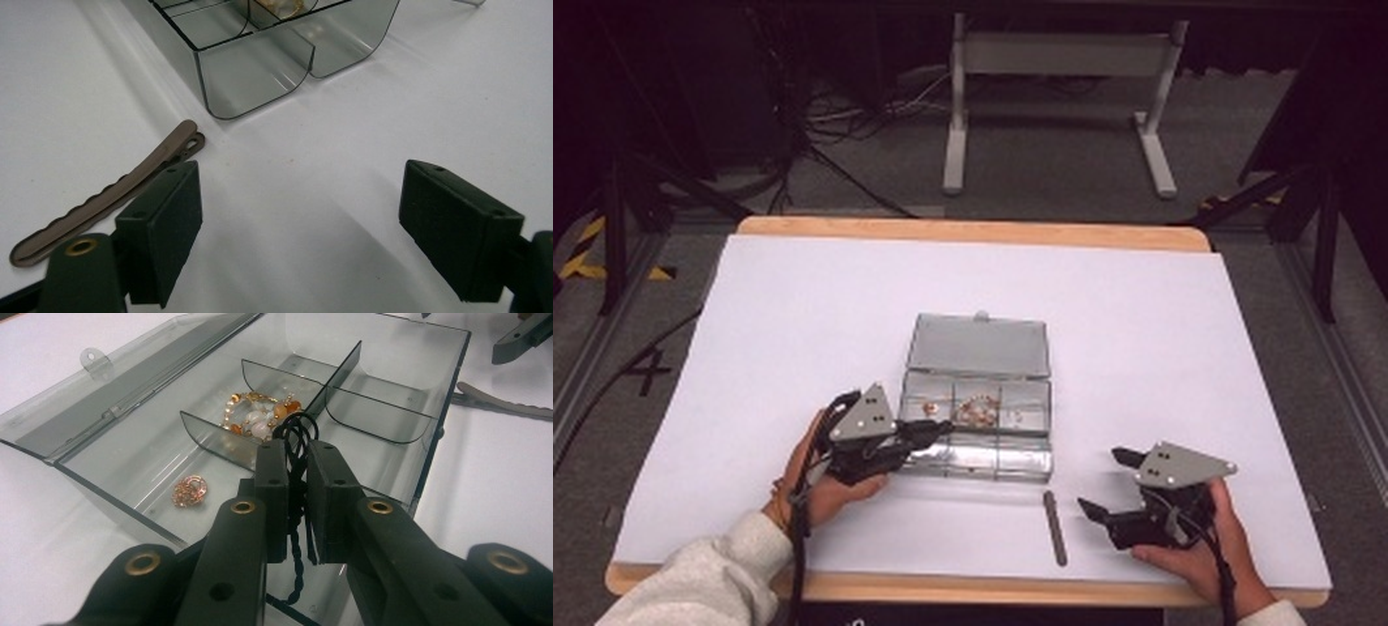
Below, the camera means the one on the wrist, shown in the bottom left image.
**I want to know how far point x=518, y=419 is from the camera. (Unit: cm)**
18 centimeters

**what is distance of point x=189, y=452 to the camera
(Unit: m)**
0.17 meters

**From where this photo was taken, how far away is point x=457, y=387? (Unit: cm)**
19 centimeters

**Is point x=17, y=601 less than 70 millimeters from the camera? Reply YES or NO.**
NO

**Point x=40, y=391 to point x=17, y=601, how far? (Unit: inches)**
7 inches

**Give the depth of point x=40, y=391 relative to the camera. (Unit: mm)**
213 millimeters

